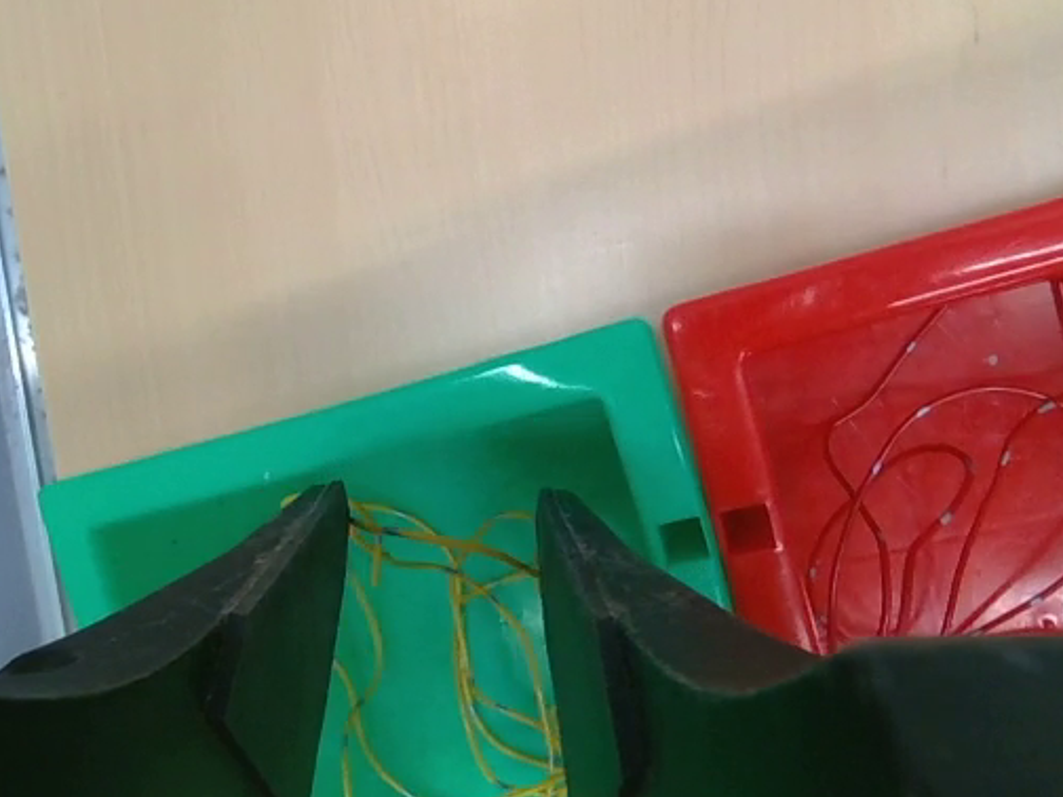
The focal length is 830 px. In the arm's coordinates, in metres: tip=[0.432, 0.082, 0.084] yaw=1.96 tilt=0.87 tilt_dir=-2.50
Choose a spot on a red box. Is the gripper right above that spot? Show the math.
Red box: pixel (914, 412)
Where the gripper would land: (517, 463)
Gap right in the picture ≈ 0.091 m
Gap up in the picture ≈ 0.014 m
Picture right, in the arm's axes = (cos(yaw), sin(yaw)) = (cos(1.96), sin(1.96)) = (-0.379, 0.925)
Picture up, in the arm's axes = (-sin(yaw), cos(yaw)) = (-0.925, -0.379)
Move = gap right × picture right + gap up × picture up = 0.091 × (-0.379, 0.925) + 0.014 × (-0.925, -0.379) = (-0.047, 0.079) m
New position = tip + move = (0.432, 0.082) + (-0.047, 0.079) = (0.385, 0.161) m
Distance to move = √((-0.047)² + 0.079²) = 0.092 m
Lined up (within 0.02 m)? 0.092 ≥ 0.02, so no
